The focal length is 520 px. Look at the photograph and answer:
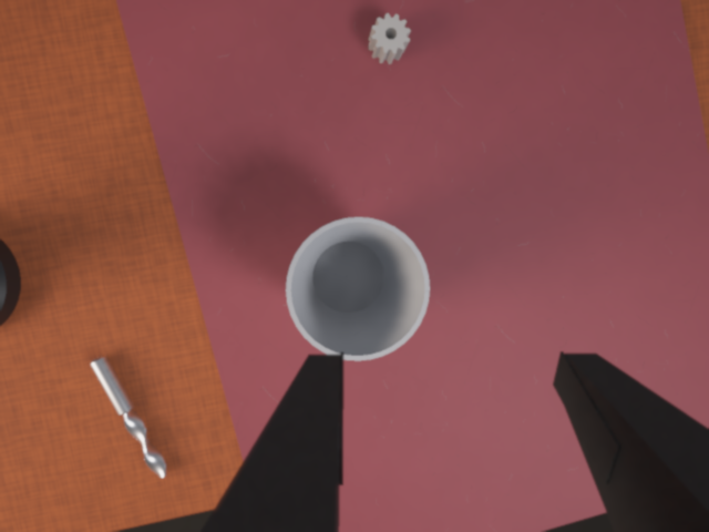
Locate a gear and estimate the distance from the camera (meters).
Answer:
[391, 31], 0.382 meters

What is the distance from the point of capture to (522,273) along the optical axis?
1.378ft

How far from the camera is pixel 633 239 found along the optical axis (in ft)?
1.398

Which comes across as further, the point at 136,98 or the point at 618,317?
the point at 618,317

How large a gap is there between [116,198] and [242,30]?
15.9 cm

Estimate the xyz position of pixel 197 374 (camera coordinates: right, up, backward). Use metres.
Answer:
(-0.123, -0.085, -0.406)

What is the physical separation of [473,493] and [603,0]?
41.3 cm

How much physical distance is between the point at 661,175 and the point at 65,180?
0.472 metres

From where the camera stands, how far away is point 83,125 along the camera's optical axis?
38.7 cm

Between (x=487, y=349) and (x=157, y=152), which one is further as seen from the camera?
(x=487, y=349)

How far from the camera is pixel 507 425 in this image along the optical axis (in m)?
0.428

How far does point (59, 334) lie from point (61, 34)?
0.224 metres

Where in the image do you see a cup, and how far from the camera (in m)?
(358, 288), 0.406 m

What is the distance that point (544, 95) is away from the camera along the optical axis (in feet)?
1.351

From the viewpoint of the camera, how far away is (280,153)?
398mm

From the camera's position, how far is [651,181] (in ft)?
1.391

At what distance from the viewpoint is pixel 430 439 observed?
0.423 m

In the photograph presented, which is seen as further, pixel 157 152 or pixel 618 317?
pixel 618 317

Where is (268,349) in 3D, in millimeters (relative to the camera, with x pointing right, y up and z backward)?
(-68, -66, -407)
